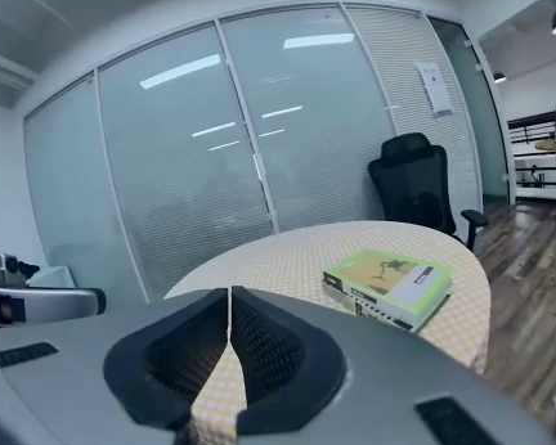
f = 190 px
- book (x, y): (393,284)
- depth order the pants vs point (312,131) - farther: Not found.
